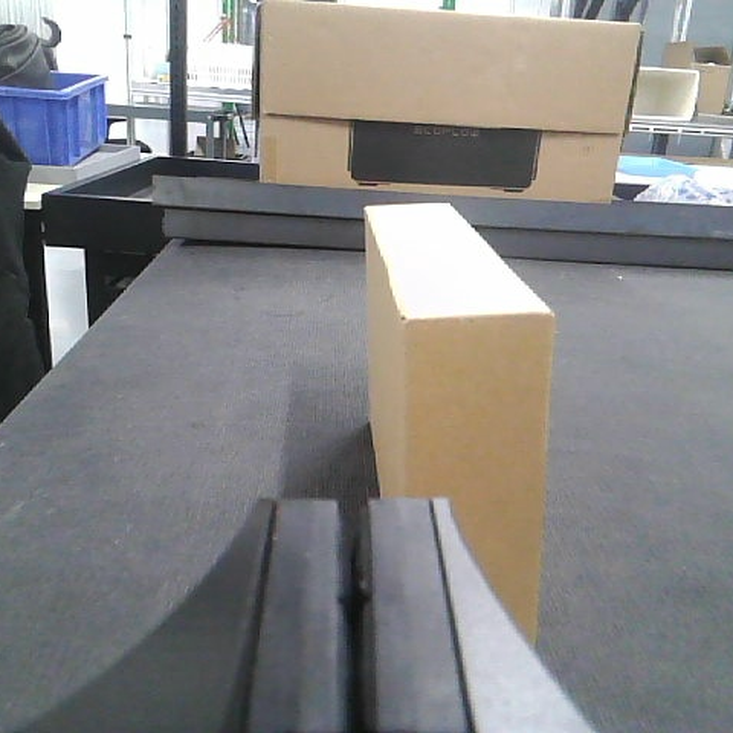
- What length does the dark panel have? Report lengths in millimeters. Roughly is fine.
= 232
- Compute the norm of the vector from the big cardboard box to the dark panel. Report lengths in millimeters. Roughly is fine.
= 99
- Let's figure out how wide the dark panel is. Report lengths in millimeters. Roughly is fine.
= 69
